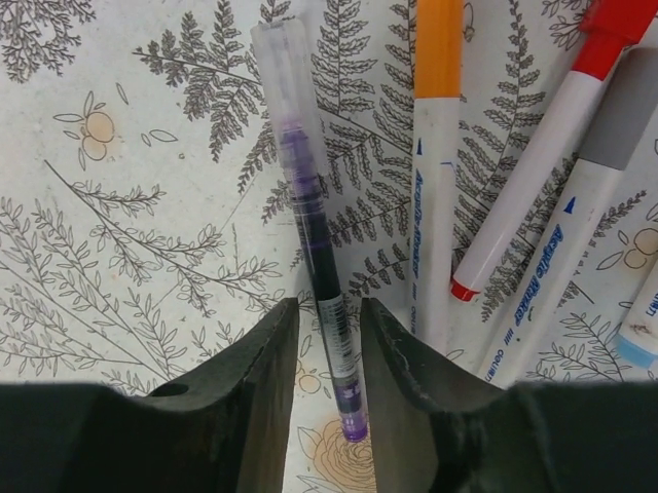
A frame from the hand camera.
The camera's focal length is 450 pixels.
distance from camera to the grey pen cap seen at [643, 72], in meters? Approximately 0.11 meters.
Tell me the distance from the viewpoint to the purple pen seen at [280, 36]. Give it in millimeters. It's about 127 millimeters away.
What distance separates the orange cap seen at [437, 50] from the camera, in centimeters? Roughly 12 centimeters.
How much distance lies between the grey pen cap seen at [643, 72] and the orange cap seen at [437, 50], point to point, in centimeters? Approximately 5 centimeters.
